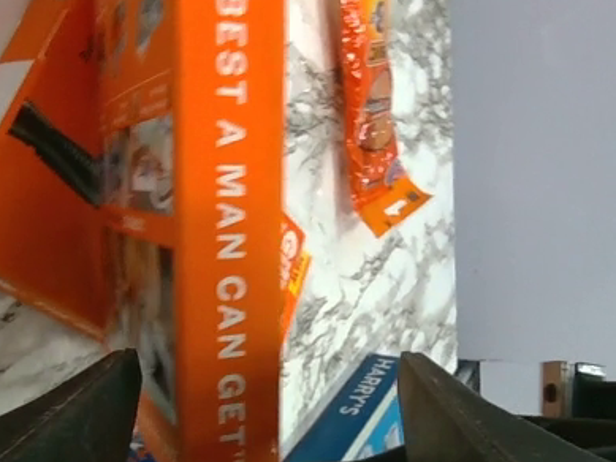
### Less than 0.3 m from the camera: is that where pixel (45,62) is?
Yes

### Less than 1 m from the camera: is that where pixel (545,49) is?
Yes

### Less than 0.3 m from the camera: is that where pixel (64,81) is?
Yes

### Less than 0.2 m from the camera: is that where pixel (314,301) is?
No

### Less than 1.1 m from the camera: is that where pixel (439,111) is?
Yes

### Less than 0.07 m from the camera: is that where pixel (138,113) is?
No

### Camera-to-pixel (456,204) range in meters? Leave out the unit.
0.72

### how far apart pixel (64,81) and pixel (314,301)
In meters, please. Leave out the unit.
0.24

